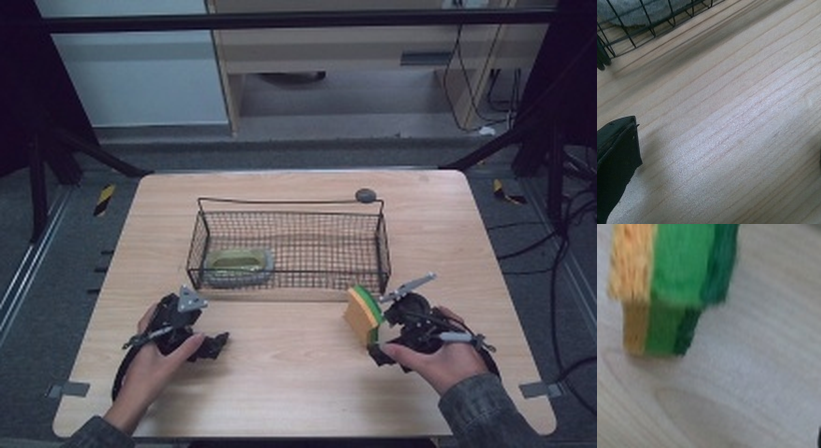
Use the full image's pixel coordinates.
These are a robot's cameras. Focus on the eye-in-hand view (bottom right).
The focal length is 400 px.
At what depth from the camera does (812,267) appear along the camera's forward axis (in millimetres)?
191

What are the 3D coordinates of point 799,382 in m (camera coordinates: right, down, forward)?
(0.038, 0.020, 0.180)

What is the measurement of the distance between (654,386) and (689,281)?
9.6cm

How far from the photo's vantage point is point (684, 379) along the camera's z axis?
0.174 metres

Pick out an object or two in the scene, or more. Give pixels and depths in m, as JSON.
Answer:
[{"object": "yellow-and-green sponge", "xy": [680, 239], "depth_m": 0.082}]

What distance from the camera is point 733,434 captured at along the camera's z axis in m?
0.172

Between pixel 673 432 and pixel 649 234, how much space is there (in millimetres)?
107

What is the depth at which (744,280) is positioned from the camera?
0.186 meters

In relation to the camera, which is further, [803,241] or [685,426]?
[803,241]

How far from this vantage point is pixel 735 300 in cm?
18.4

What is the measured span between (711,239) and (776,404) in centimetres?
10.9

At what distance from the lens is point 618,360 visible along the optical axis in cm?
17.2

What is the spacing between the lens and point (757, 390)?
177 mm

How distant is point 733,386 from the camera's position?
176 millimetres

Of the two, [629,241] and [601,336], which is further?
[601,336]

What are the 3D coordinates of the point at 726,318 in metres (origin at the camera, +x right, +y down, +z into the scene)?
(0.007, -0.008, 0.182)
